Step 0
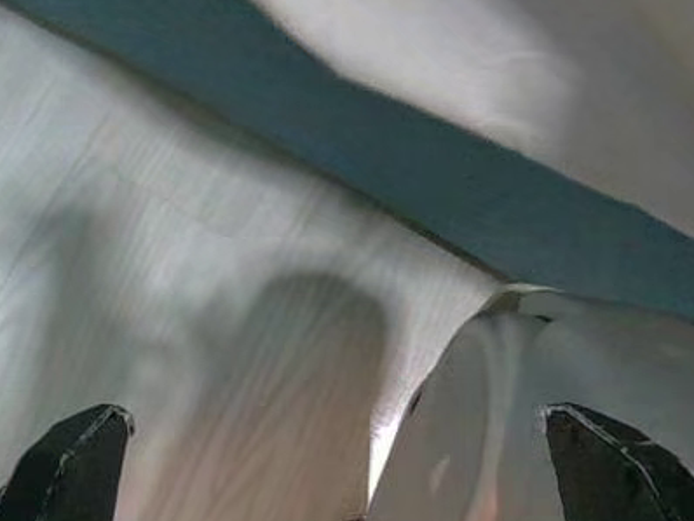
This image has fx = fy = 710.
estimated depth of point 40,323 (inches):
18.4
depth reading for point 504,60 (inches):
9.2
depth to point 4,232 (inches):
18.5
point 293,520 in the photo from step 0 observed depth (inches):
18.9
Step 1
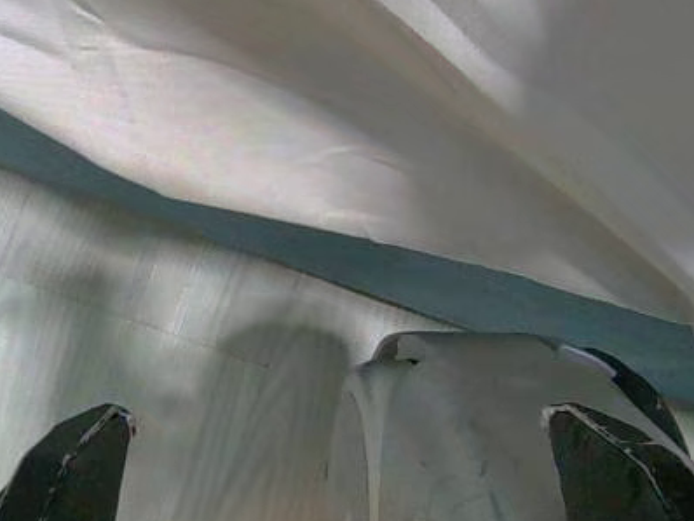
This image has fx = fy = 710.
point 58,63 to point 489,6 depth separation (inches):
2.6
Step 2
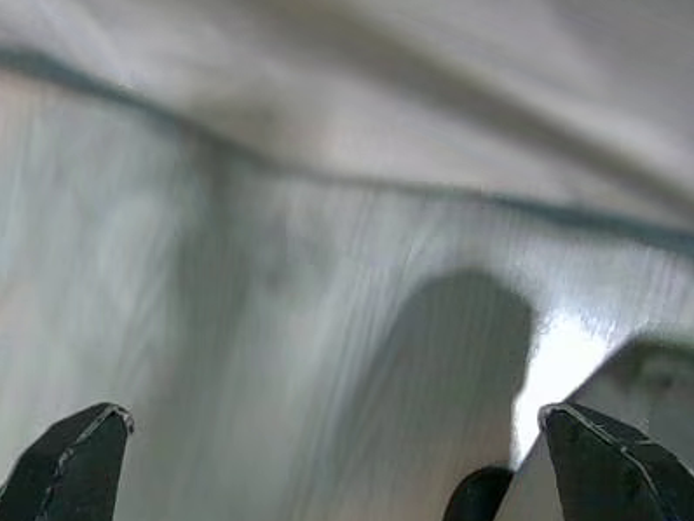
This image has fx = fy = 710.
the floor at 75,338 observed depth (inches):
21.2
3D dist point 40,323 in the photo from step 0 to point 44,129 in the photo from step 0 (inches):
5.3
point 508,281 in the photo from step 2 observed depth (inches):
21.3
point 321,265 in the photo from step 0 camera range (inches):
20.2
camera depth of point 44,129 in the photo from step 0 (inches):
19.1
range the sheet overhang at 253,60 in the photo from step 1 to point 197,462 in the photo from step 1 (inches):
13.1
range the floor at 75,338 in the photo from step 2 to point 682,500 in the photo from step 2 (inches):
20.6
